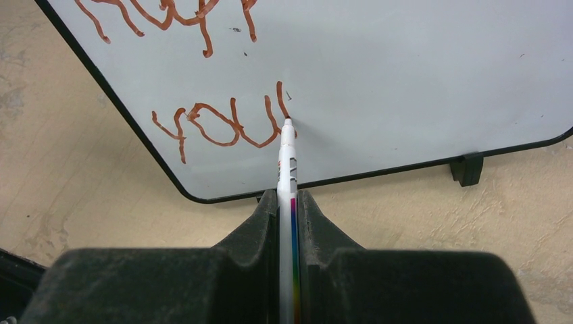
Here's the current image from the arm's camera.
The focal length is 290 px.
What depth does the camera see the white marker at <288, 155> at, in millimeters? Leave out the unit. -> 160
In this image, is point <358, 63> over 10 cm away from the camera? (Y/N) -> Y.
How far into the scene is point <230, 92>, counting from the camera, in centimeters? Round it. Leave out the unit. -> 18
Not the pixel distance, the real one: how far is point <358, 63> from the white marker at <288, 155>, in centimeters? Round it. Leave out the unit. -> 7
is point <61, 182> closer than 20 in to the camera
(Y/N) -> Y.
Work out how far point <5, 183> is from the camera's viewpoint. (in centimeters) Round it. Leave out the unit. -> 31
